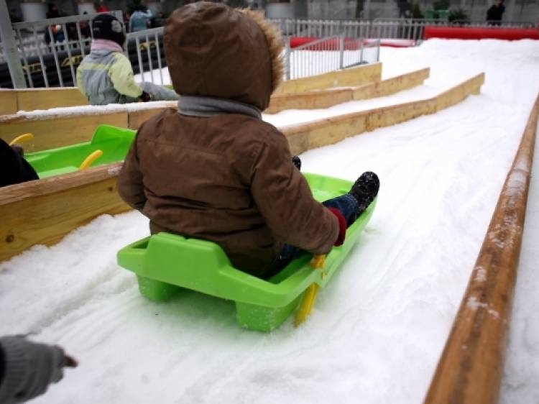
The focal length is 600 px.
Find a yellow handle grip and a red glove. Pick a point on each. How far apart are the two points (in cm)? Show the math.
Yellow handle grip: pixel (310, 292), depth: about 137.0 cm
Red glove: pixel (340, 226), depth: about 141.0 cm
Offset across the image: about 16.9 cm
Depth offset = 141.0 - 137.0 = 4.0 cm
Straight-line distance = sqrt(offset across the image^2 + depth offset^2) = sqrt(16.9^2 + 4.0^2) = 17.4 cm
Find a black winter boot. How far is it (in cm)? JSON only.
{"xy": [365, 190], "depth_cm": 169.9}
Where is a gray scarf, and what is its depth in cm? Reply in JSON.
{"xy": [214, 107], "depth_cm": 120.5}
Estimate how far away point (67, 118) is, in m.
2.167
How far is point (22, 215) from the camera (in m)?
1.513
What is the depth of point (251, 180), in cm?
119.0
